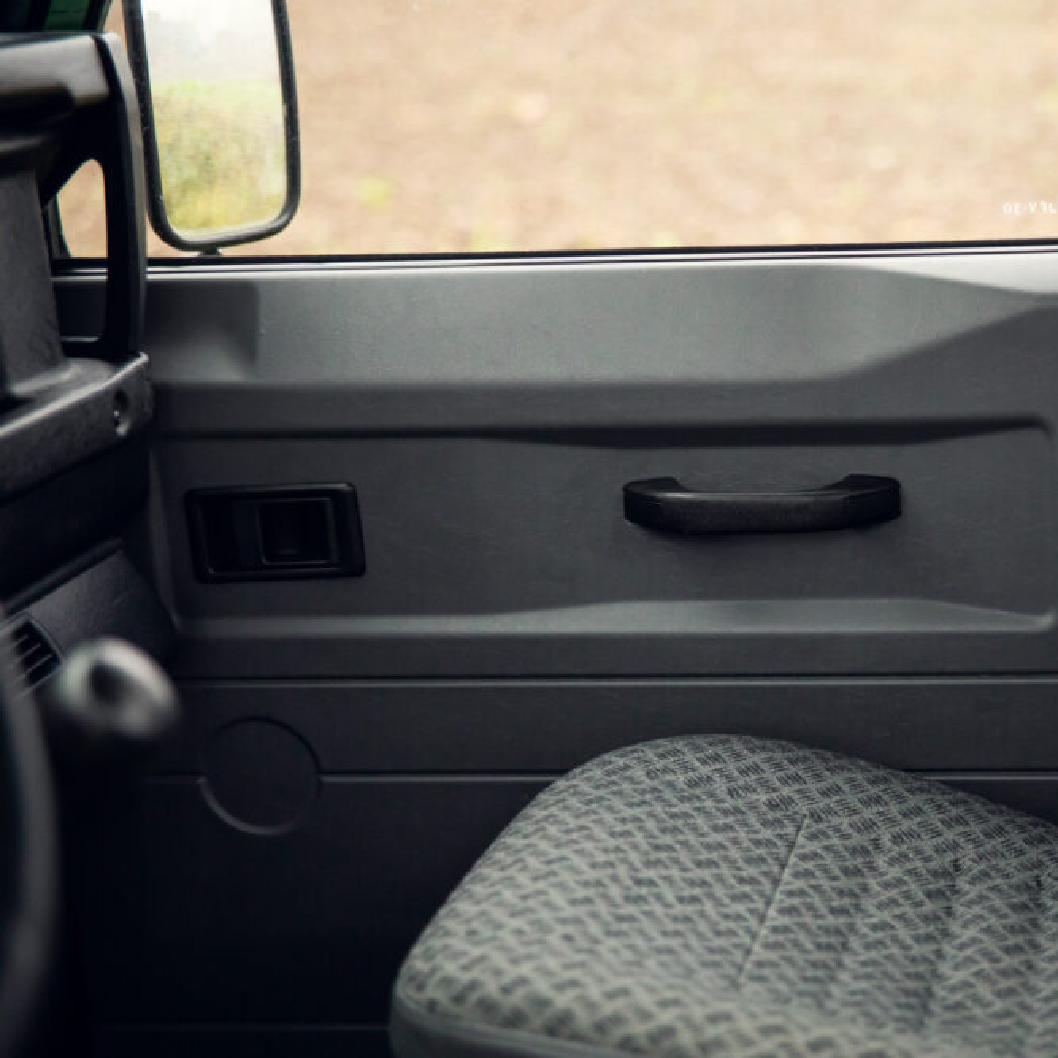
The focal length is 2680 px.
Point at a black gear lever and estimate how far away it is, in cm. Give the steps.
Pixel: (108, 706)
Endpoints: (51, 746), (164, 670)
Size in the image = √((164 − 51)² + (746 − 670)²) = 136 px
Actual size ≈ 5.7 cm
Distance from the camera = focal length × actual size ÷ size in the image = 2680 × 5.7 ÷ 136 = 112.3 cm
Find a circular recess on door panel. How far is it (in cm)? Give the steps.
Pixel: (259, 776)
Endpoints: (210, 738), (308, 812)
Size in the image = √((308 − 210)² + (812 − 738)²) = 123 px
Actual size ≈ 8.8 cm
Distance from the camera = focal length × actual size ÷ size in the image = 2680 × 8.8 ÷ 123 = 191.7 cm
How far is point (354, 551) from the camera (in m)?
1.882
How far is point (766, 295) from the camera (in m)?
1.844
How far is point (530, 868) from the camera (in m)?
1.548
